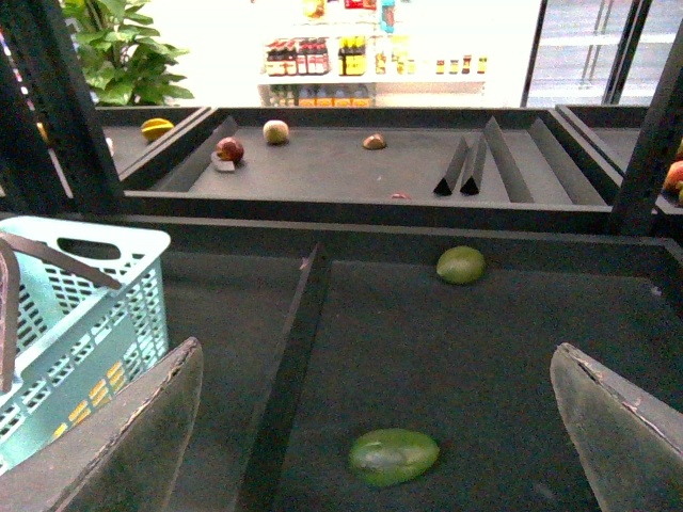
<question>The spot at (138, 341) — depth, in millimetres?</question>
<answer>533 millimetres</answer>
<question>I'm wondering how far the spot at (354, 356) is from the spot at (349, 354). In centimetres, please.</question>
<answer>1.0 centimetres</answer>
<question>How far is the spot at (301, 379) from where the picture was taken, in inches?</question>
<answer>23.7 inches</answer>
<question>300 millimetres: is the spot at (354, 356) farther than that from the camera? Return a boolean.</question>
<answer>True</answer>
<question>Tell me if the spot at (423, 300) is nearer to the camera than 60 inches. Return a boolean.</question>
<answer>True</answer>
